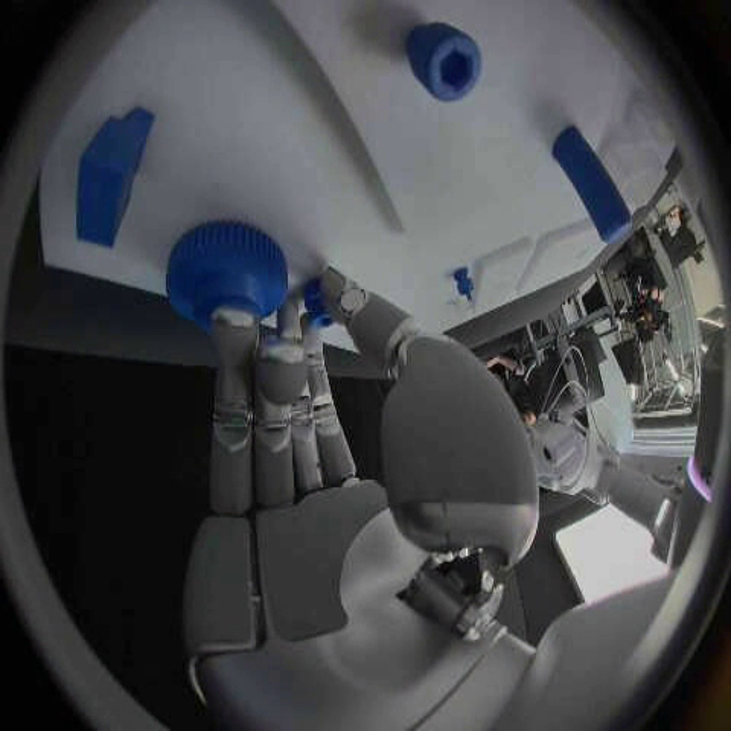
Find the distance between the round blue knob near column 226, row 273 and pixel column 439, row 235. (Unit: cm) 11.1
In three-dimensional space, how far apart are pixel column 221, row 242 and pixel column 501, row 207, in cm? 14.3
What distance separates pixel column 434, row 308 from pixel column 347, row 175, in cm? 17.0
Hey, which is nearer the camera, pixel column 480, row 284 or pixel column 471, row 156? pixel column 471, row 156
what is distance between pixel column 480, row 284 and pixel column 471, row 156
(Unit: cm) 12.4
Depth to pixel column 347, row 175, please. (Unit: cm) 6.7
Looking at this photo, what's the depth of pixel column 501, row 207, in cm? 8.9
